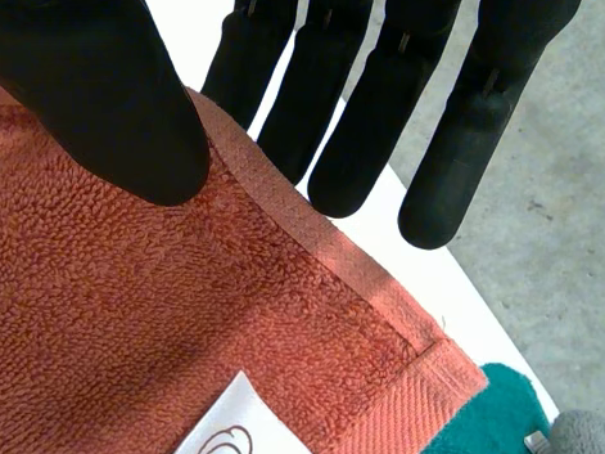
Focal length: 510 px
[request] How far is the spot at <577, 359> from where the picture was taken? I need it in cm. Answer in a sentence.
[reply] The distance from the camera to the spot at <577, 359> is 57.9 cm.
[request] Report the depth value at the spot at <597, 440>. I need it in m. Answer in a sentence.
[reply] The spot at <597, 440> lies at roughly 0.271 m from the camera.
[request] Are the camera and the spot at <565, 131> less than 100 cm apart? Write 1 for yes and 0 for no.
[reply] 1
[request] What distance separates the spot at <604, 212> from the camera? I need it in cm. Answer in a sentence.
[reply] The camera is separated from the spot at <604, 212> by 53.8 cm.
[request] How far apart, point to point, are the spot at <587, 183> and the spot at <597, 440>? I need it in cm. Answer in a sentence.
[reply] A straight line from the spot at <587, 183> to the spot at <597, 440> would be 34.2 cm long.
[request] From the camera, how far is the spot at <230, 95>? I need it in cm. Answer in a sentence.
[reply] In camera coordinates, the spot at <230, 95> has a depth of 13.3 cm.
